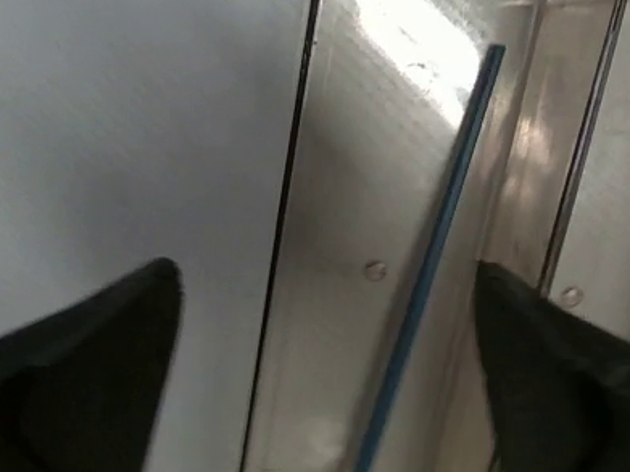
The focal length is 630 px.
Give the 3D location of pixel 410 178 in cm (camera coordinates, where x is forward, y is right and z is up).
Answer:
(23.1, 3.5, 2.1)

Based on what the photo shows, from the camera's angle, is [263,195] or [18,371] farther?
[263,195]

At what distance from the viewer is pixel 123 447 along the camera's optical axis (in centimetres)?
11.8

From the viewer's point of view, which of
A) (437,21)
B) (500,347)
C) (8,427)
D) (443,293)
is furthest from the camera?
(443,293)

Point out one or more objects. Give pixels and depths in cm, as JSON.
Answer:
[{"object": "dark chopstick", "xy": [424, 279], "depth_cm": 24.3}]

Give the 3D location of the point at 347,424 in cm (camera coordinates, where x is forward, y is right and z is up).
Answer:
(26.2, 1.4, -7.7)

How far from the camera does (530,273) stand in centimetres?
24.1

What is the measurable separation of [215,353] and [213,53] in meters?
0.114

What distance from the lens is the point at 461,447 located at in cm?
26.3

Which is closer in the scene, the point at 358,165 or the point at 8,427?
the point at 8,427

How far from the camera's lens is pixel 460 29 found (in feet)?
0.707

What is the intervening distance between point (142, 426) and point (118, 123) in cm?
12.9

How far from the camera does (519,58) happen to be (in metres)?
0.218

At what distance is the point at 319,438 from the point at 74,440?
17.8cm

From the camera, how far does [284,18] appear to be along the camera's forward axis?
21.5cm

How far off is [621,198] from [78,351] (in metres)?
0.207

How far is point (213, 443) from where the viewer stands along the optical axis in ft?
0.870

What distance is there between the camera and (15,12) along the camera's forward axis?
21.4cm
